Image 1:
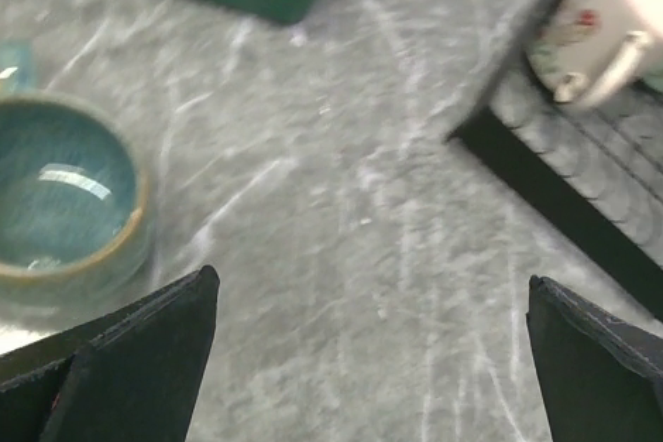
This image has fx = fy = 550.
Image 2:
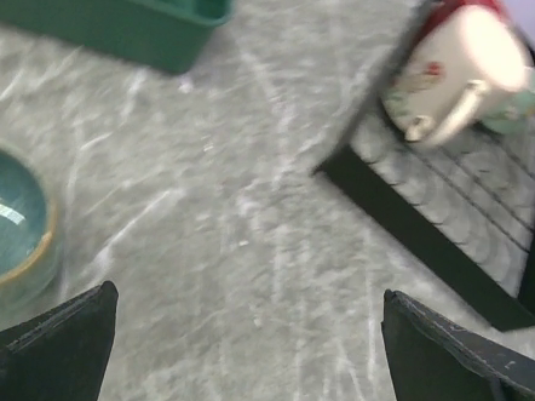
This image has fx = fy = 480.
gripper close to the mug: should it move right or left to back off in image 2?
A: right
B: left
B
